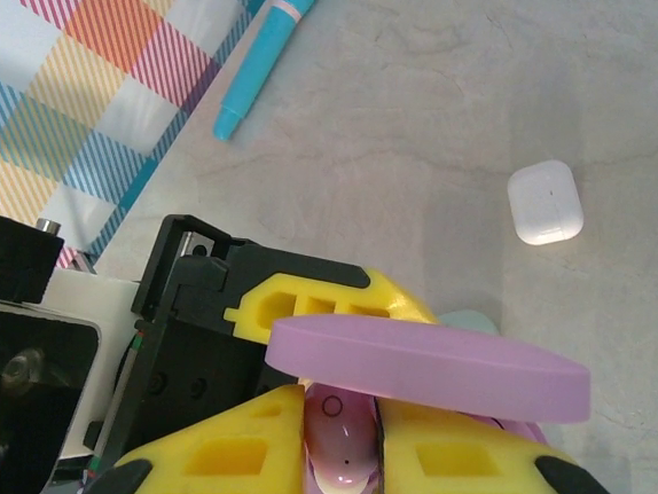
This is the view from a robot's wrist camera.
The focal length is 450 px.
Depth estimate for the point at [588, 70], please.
~34.0 cm

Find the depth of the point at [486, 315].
~33.0 cm

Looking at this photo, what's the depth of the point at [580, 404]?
~6.9 cm

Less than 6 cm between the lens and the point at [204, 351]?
no

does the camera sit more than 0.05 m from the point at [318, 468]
yes

